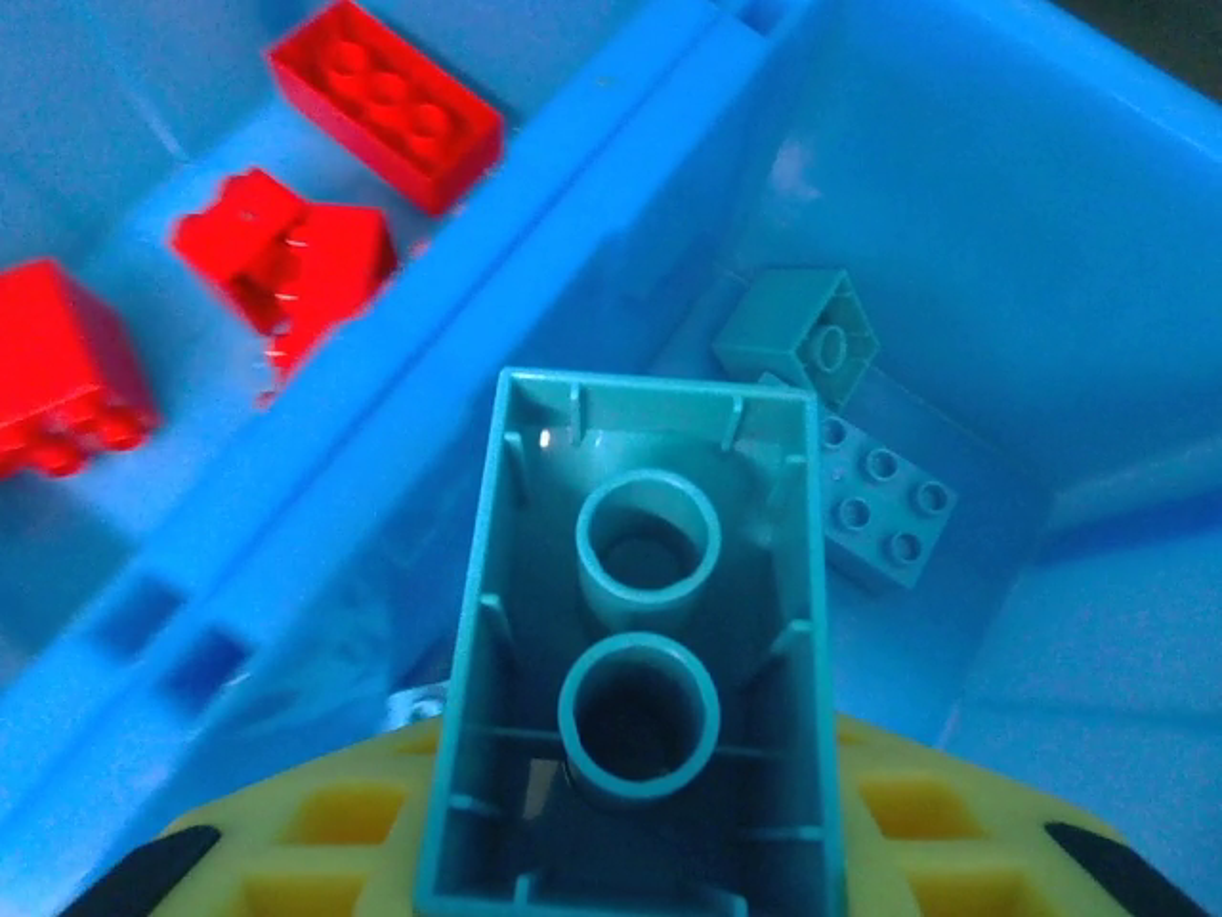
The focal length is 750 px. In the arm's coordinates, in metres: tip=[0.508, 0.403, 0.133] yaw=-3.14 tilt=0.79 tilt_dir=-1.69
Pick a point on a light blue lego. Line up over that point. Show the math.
Light blue lego: at (638, 753)
Going straight down, the gripper lands at: (624, 743)
Gap right in the picture: about 0.001 m
Gap up in the picture: about -0.001 m
Picture right, in the arm's axes = (cos(yaw), sin(yaw)) = (cos(-3.14), sin(-3.14)) = (-1.000, -0.002)
Picture up, in the arm's axes = (-sin(yaw), cos(yaw)) = (0.002, -1.000)
Move = gap right * picture right + gap up * picture up = 0.001 * (-1.000, -0.002) + (-0.001) * (0.002, -1.000) = (-0.001, 0.001) m
Target = tip + move = (0.508, 0.403) + (-0.001, 0.001) = (0.507, 0.404) m
Length of the move = sqrt((-0.001)^2 + 0.001^2) = 0.001 m
Lined up to begin with (within 0.02 m)? 0.001 < 0.02, so yes
